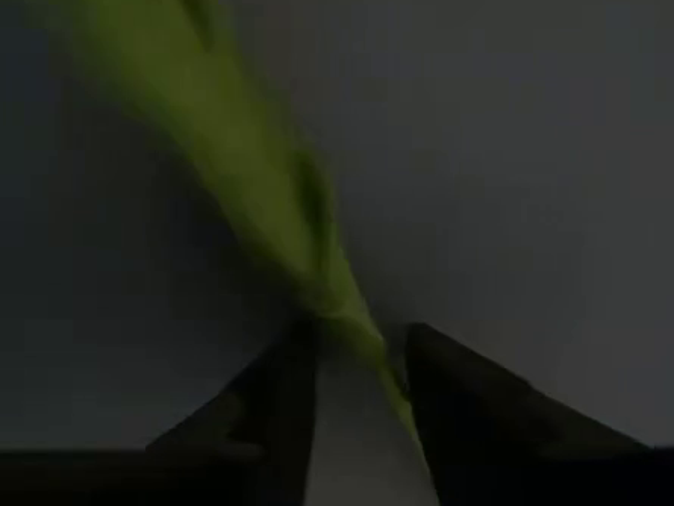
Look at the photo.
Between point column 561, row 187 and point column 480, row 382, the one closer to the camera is point column 480, row 382.
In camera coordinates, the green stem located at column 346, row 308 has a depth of 9.1 centimetres.
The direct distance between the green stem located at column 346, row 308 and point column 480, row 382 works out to 2.8 centimetres.
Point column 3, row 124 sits 8.2 centimetres from the camera.
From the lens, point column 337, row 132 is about 9.3 centimetres away.
